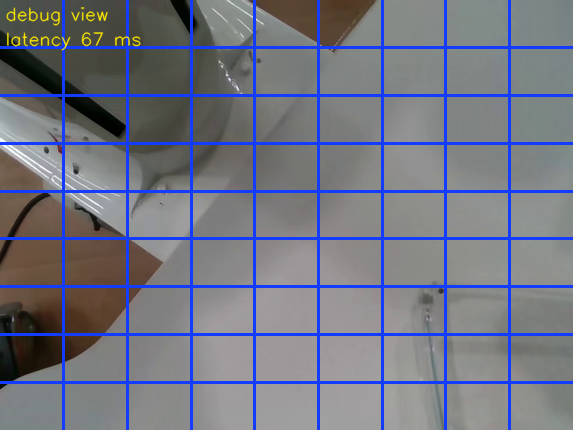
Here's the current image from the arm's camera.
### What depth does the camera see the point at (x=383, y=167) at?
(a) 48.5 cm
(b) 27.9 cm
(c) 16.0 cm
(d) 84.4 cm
(b)

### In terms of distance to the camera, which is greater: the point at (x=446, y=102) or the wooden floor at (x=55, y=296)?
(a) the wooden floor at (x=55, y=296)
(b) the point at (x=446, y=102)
(a)

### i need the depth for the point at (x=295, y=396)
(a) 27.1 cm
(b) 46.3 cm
(a)

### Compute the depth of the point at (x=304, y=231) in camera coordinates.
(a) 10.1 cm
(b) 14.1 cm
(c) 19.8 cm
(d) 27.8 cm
(d)

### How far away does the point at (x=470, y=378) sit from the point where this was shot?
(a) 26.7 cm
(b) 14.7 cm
(a)

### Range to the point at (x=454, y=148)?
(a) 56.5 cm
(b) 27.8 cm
(b)

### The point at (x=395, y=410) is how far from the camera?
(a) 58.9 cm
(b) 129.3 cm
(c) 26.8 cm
(c)

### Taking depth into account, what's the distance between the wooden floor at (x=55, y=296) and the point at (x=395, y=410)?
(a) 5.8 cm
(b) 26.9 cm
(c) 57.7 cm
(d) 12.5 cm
(c)

